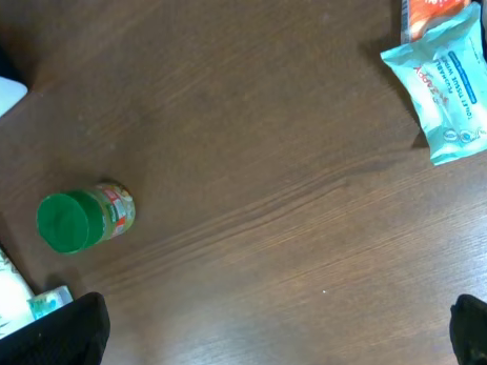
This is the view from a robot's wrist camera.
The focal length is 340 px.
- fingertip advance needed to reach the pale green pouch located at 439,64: 23.3 cm
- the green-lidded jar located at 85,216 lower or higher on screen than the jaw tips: higher
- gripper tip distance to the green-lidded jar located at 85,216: 31.8 cm
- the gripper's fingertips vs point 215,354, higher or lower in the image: higher
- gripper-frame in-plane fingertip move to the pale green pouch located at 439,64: 13.6 cm to the right and 4.7 cm up
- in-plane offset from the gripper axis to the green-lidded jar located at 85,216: 19.5 cm to the left and 9.8 cm down
